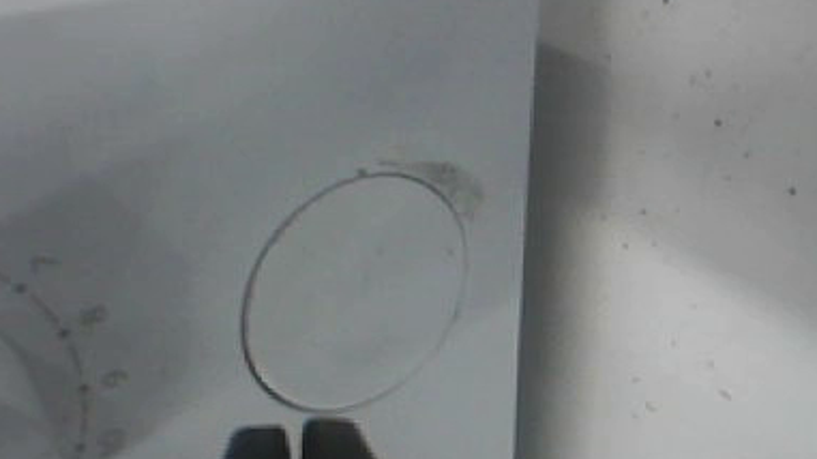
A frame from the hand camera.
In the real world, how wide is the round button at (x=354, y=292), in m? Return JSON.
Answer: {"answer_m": 0.034}
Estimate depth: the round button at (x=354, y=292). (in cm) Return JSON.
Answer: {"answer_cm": 14.3}
